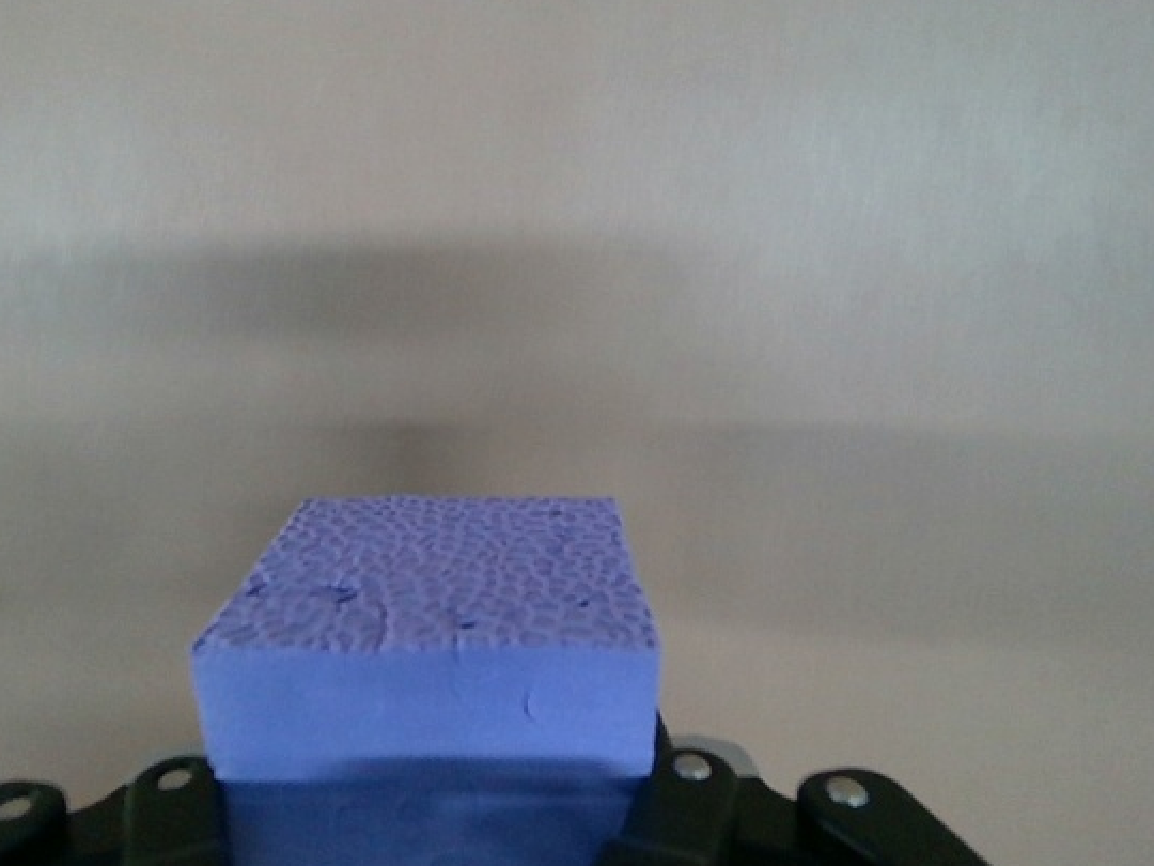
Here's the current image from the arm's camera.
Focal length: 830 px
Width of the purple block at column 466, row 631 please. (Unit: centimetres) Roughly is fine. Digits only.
6
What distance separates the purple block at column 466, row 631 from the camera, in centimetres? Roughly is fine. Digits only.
11
